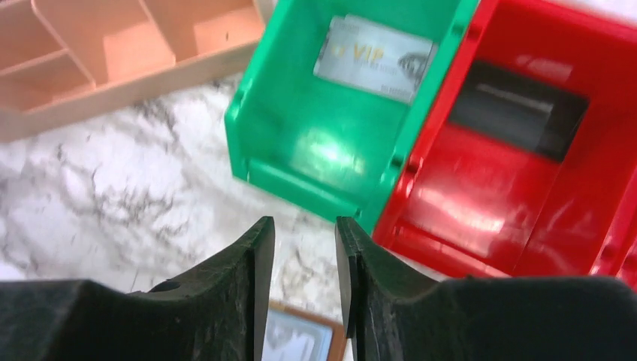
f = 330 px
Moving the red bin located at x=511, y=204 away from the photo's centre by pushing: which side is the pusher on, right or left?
left
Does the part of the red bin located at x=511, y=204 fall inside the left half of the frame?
no
